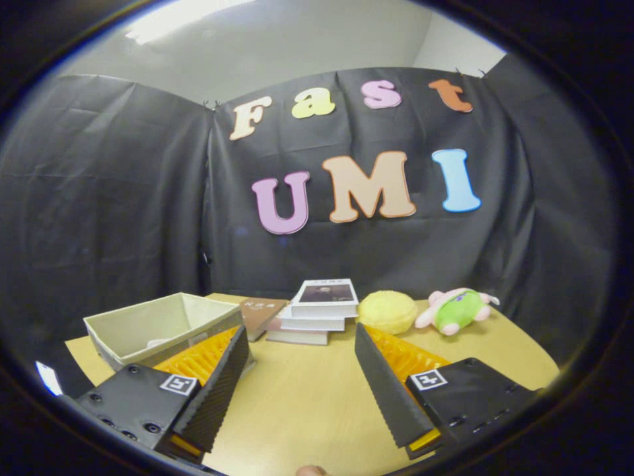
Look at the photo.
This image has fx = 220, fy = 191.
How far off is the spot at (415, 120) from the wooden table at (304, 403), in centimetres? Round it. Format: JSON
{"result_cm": 121}
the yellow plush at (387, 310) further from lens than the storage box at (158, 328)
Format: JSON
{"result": true}
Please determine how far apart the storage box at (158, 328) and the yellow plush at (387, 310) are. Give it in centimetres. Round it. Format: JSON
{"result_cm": 53}
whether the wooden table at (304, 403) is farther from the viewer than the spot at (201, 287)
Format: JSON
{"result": false}
